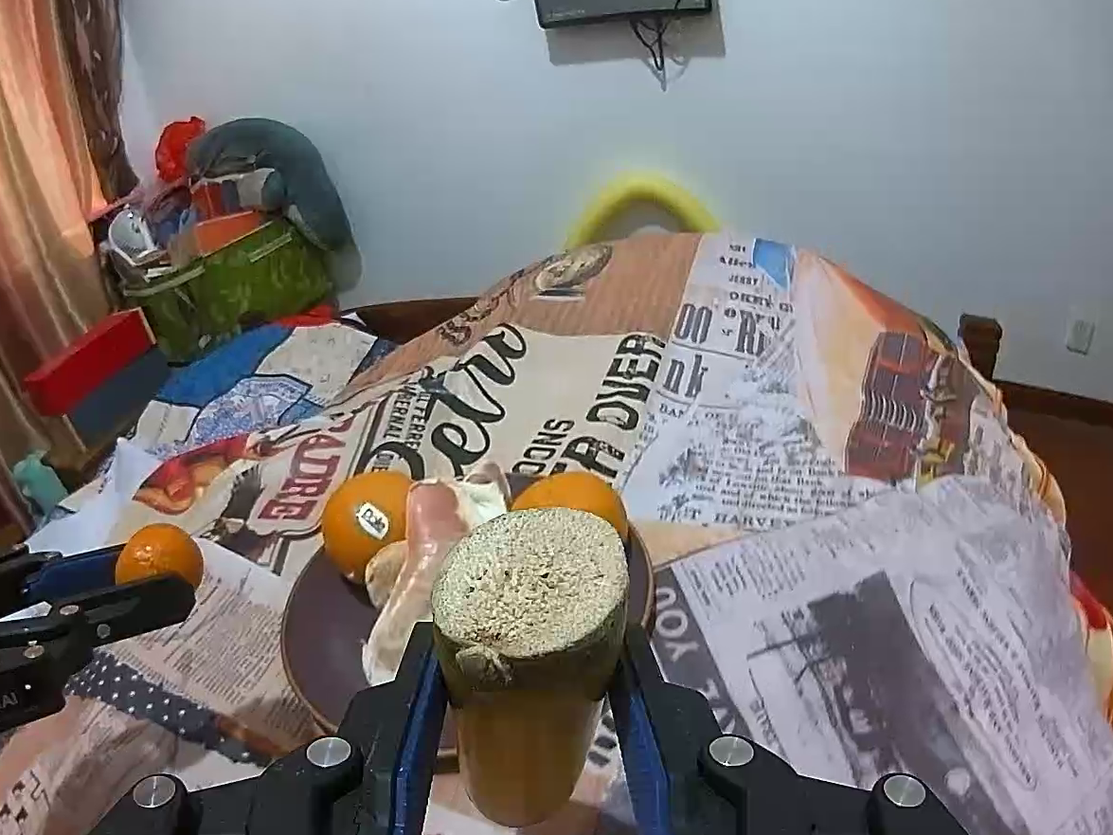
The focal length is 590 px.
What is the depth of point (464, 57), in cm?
116.8
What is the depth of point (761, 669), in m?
0.243
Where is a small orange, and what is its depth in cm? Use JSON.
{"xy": [368, 506], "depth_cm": 29.7}
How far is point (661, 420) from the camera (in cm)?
43.8
